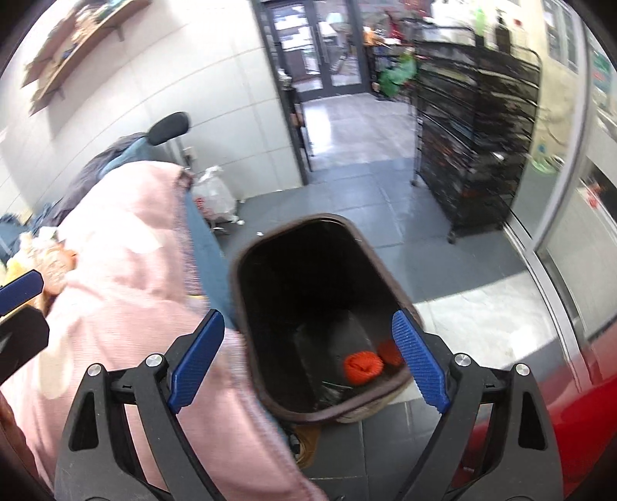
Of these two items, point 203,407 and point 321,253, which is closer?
point 203,407

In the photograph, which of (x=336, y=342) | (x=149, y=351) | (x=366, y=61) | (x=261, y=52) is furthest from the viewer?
(x=366, y=61)

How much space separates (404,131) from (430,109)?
4.772 ft

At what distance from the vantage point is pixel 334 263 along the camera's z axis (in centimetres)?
45.4

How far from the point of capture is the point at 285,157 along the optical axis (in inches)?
50.16

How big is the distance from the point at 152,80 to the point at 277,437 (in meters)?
1.491

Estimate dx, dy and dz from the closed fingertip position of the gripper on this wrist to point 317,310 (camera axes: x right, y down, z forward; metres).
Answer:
(0.018, 0.114, 0.452)

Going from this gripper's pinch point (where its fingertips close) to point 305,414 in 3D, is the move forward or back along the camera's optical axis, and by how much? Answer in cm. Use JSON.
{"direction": "forward", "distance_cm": 6.8}

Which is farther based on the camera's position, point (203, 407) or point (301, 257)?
point (301, 257)

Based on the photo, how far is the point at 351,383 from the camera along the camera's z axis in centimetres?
45.0

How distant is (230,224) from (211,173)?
0.316 m

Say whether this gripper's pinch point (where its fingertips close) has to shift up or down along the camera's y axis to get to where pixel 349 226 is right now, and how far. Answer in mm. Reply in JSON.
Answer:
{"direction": "up", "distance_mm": 72}

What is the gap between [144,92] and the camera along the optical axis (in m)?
0.846

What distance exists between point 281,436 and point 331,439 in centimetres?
57.4

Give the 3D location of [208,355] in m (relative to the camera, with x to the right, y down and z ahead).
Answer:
(-0.044, 0.046, 0.090)

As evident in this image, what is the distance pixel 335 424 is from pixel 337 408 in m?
0.528

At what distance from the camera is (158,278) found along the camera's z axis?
0.176 meters

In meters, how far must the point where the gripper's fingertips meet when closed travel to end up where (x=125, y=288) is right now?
0.142

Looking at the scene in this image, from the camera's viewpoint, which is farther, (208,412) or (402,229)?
(402,229)

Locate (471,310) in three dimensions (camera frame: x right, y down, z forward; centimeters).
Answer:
(58.6, 22.3, 69.8)

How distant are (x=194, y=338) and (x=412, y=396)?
2.408 feet

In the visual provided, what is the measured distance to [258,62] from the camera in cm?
85.8

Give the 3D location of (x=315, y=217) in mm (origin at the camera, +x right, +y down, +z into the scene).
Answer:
(9, -54, 396)

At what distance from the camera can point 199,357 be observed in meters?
0.081

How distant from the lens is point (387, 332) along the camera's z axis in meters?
0.361

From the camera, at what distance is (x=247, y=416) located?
13.9 centimetres

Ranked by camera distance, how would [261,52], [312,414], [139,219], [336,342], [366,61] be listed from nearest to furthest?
[312,414]
[139,219]
[336,342]
[261,52]
[366,61]
